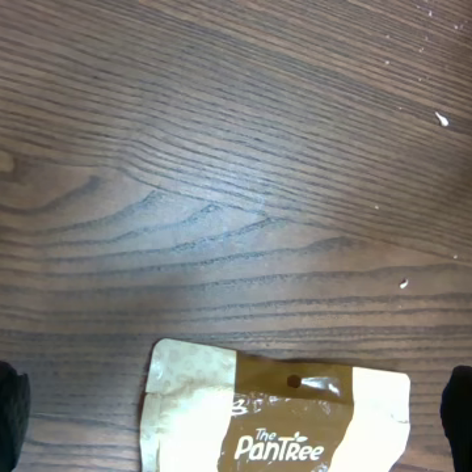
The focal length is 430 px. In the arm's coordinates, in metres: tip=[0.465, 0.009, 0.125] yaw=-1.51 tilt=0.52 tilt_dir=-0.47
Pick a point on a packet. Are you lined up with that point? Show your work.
Packet: pixel (247, 413)
Going straight down, the gripper lands at: (152, 299)
Error right in the image ≈ 0.047 m
Error up in the image ≈ -0.057 m
Image right, in the arm's axes = (cos(yaw), sin(yaw)) = (cos(-1.51), sin(-1.51)) = (0.061, -0.998)
Image up, in the arm's axes = (-sin(yaw), cos(yaw)) = (0.998, 0.061)
Move = error right * image right + error up * image up = 0.047 * (0.061, -0.998) + (-0.057) * (0.998, 0.061) = (-0.054, -0.050) m
Goal = tip + move = (0.465, 0.009) + (-0.054, -0.050) = (0.411, -0.041) m
Length of the move = sqrt((-0.054)^2 + (-0.050)^2) = 0.074 m
Lined up (within 0.02 m)? 0.074 >= 0.02, so no
